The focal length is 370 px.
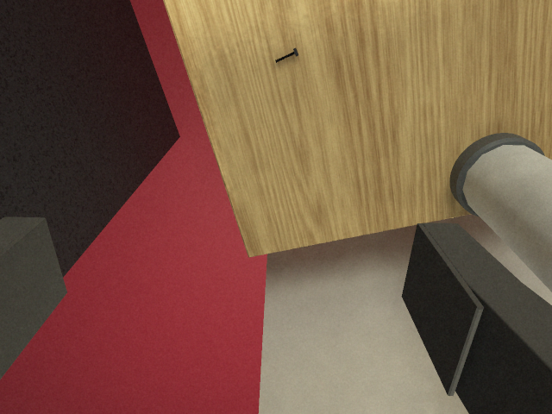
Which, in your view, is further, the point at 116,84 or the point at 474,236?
the point at 116,84

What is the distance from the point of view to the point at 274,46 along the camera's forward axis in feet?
1.118

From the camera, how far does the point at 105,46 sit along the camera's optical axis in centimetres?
81.3

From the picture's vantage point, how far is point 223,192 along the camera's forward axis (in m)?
1.262

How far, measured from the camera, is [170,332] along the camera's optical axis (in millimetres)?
1564

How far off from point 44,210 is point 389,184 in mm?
475

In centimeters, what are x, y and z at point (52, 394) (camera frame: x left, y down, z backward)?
(106.4, 89.2, -175.7)

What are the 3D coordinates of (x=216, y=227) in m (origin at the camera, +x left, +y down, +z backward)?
(0.212, 0.073, -1.325)

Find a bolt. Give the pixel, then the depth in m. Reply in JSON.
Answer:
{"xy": [288, 55], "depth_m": 0.340}

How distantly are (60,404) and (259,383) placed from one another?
3.216 ft

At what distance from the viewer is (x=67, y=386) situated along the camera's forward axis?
68.11 inches

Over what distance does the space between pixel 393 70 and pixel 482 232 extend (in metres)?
0.341

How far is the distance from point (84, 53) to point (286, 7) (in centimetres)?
56.3

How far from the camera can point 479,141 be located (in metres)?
0.375

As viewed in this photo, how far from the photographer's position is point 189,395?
175.0 cm

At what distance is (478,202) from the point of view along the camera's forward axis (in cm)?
35.2

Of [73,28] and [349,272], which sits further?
[73,28]

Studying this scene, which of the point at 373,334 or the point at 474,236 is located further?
the point at 474,236
